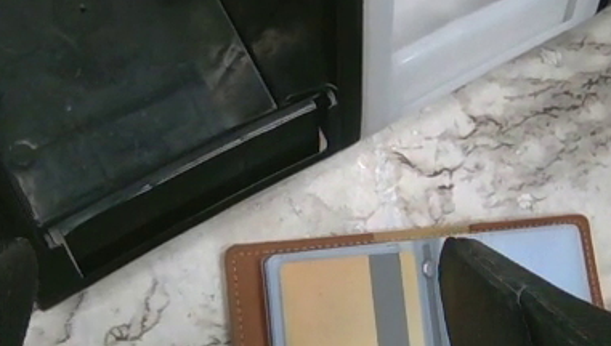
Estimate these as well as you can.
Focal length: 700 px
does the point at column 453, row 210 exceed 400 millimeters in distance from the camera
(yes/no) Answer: No.
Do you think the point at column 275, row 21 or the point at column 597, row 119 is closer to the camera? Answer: point at column 275, row 21
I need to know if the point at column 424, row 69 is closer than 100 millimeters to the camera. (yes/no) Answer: No.
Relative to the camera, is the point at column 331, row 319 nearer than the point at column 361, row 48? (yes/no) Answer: No.
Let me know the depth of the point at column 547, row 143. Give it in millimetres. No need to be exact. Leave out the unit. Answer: 308
